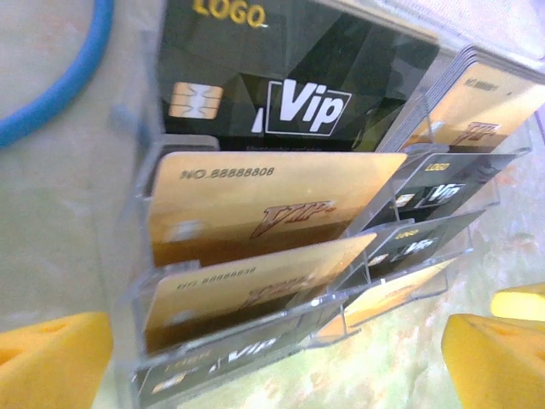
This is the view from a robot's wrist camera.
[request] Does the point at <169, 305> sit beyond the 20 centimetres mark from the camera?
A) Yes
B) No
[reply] B
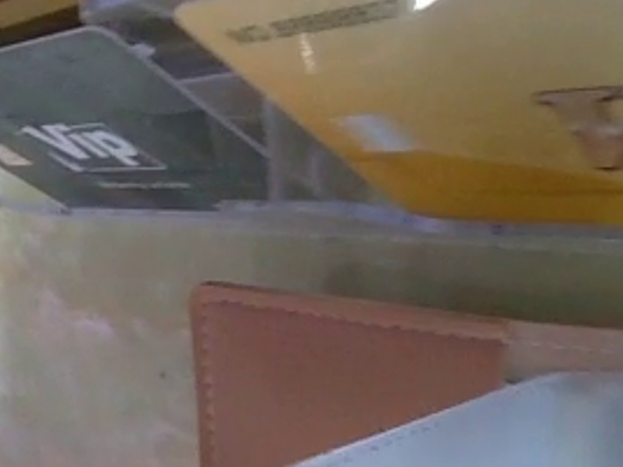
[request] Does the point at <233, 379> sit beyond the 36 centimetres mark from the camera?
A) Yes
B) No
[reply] B
